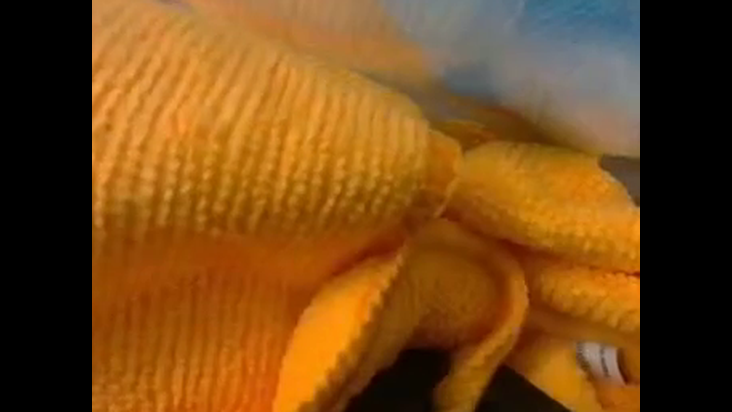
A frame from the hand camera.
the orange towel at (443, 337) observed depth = 9 centimeters
